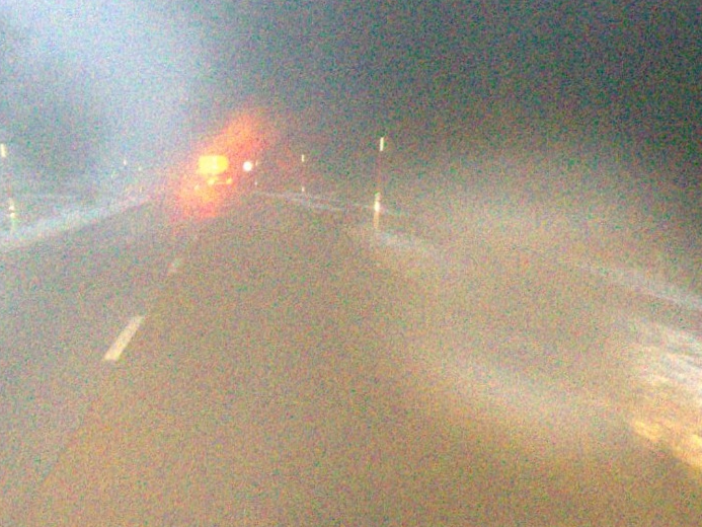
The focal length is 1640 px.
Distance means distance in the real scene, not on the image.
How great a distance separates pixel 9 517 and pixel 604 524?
105 inches

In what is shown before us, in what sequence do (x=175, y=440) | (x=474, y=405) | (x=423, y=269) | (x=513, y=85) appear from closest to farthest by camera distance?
(x=175, y=440), (x=474, y=405), (x=423, y=269), (x=513, y=85)

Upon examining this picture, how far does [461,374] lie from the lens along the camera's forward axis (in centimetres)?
1270

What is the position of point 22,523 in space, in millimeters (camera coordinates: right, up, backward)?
(-1465, -1102, -7326)

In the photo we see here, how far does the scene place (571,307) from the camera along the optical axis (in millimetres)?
17150

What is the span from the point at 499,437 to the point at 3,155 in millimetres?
31169

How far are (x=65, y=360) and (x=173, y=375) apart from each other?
1186mm

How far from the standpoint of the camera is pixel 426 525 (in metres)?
7.28

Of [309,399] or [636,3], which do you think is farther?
[636,3]

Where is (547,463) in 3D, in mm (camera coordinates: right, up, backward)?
(1064, -1029, -9016)

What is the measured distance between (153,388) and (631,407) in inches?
132

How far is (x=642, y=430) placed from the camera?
1007cm

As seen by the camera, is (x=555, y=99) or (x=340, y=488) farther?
(x=555, y=99)

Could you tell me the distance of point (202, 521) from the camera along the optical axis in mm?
7644

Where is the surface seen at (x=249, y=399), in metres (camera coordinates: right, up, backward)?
(-0.71, -0.90, -11.44)

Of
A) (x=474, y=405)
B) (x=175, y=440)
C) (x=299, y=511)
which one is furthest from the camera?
(x=474, y=405)

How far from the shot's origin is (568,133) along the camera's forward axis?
119 ft

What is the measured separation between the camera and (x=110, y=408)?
1089cm

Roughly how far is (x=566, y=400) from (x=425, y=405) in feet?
3.14

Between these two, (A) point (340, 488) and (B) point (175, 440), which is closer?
(A) point (340, 488)

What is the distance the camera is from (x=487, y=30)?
143 feet

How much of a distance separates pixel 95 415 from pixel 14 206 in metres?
30.1

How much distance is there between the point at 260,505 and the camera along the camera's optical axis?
25.5 ft
